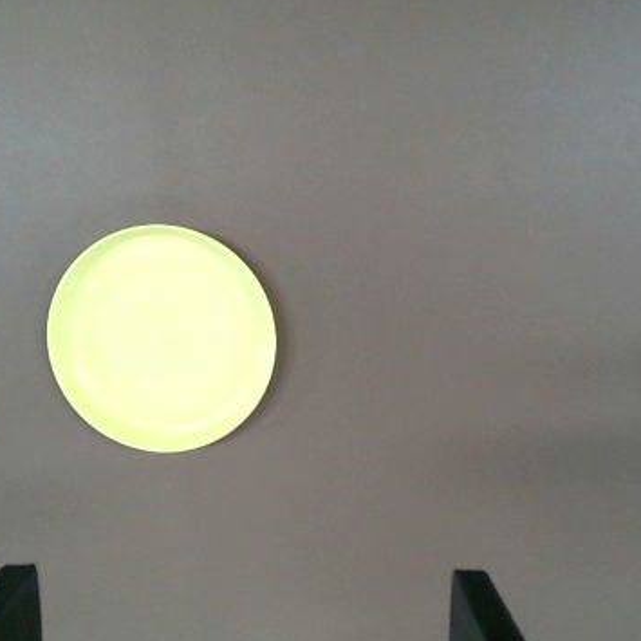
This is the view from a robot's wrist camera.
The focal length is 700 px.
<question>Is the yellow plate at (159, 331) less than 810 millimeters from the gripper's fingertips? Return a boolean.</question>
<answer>True</answer>
